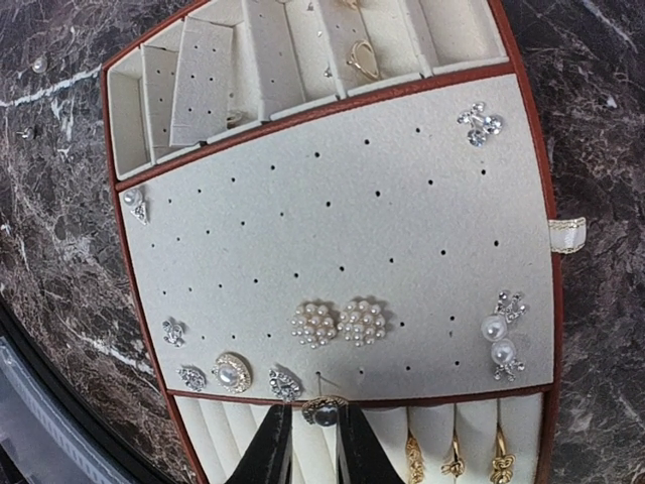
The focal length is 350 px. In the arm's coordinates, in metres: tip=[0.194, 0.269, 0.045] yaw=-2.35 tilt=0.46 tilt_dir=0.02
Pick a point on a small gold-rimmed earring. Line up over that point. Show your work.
Small gold-rimmed earring: pixel (325, 411)
Where the gripper would land: (327, 397)
Offset right in the image ≈ 0.005 m
Offset up in the image ≈ 0.008 m, ignoring height (the point only appears below the landing spot because of the viewpoint)
Image right, in the arm's axes = (cos(yaw), sin(yaw)) = (cos(-2.35), sin(-2.35)) = (-0.703, -0.711)
Image up, in the arm's axes = (-sin(yaw), cos(yaw)) = (0.711, -0.703)
Move = offset right × image right + offset up × image up = 0.005 × (-0.703, -0.711) + 0.008 × (0.711, -0.703) = (0.002, -0.009) m
Target = tip + move = (0.194, 0.269) + (0.002, -0.009) = (0.196, 0.260) m
Distance to move = √(0.002² + (-0.009)²) = 0.009 m
Lined up already (within 0.02 m)? 0.009 < 0.02, so yes
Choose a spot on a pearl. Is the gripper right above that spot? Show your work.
Pearl: pixel (38, 64)
Where the gripper would land: (327, 397)
Offset right in the image ≈ -0.220 m
Offset up in the image ≈ 0.172 m
Image right, in the arm's axes = (cos(yaw), sin(yaw)) = (cos(-2.35), sin(-2.35)) = (-0.703, -0.711)
Image up, in the arm's axes = (-sin(yaw), cos(yaw)) = (0.711, -0.703)
Move = offset right × image right + offset up × image up = -0.220 × (-0.703, -0.711) + 0.172 × (0.711, -0.703) = (0.277, 0.036) m
Target = tip + move = (0.194, 0.269) + (0.277, 0.036) = (0.471, 0.305) m
Distance to move = √(0.277² + 0.036²) = 0.279 m
Lined up (within 0.02 m)? 0.279 ≥ 0.02, so no
